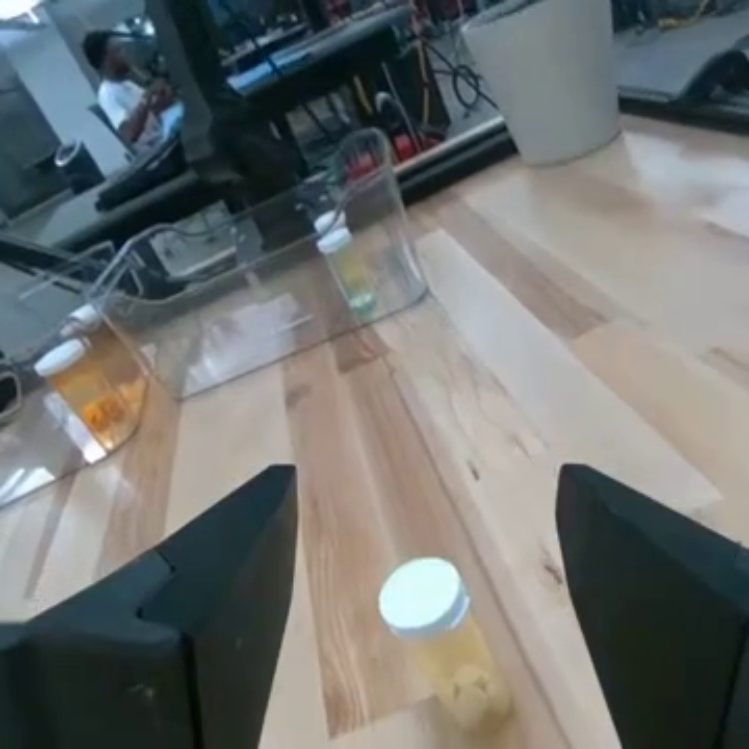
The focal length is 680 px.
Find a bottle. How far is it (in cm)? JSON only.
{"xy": [423, 593], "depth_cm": 21.3}
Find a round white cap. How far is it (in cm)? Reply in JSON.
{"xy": [336, 240], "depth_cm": 50.6}
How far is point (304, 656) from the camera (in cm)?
29.9
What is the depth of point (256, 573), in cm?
8.2
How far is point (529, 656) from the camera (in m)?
0.255
